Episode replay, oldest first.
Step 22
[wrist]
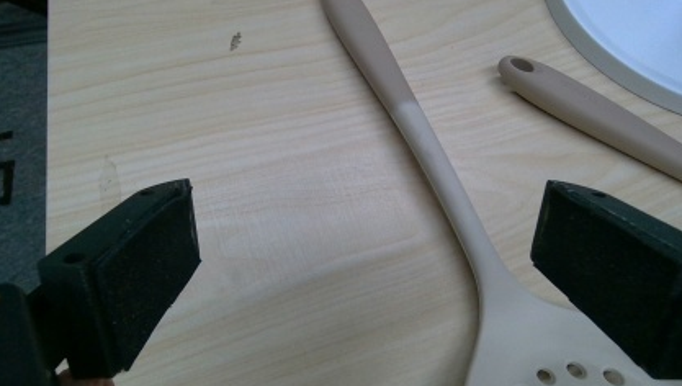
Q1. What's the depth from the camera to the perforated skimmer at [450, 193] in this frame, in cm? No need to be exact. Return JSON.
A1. {"result_cm": 17}

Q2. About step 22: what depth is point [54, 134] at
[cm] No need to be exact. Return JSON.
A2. {"result_cm": 19}

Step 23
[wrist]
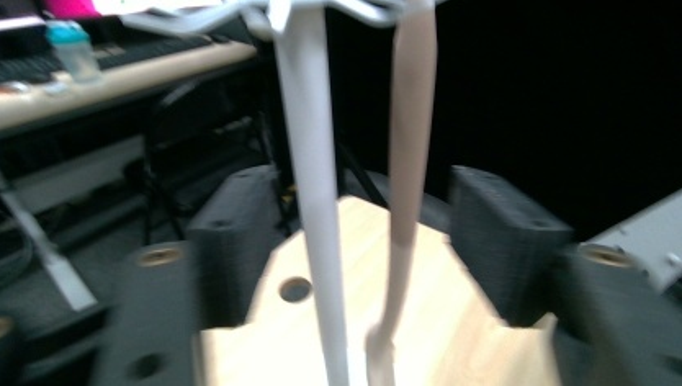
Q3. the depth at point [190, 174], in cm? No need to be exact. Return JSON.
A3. {"result_cm": 120}

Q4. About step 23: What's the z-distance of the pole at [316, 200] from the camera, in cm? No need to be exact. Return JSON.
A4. {"result_cm": 17}

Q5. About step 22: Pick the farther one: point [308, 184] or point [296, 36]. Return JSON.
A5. {"result": "point [296, 36]"}

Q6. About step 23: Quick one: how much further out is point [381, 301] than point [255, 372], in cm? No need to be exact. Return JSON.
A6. {"result_cm": 8}

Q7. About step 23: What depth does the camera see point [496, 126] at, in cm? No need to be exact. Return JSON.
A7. {"result_cm": 123}

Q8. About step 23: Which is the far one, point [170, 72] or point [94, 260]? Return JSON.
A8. {"result": "point [94, 260]"}

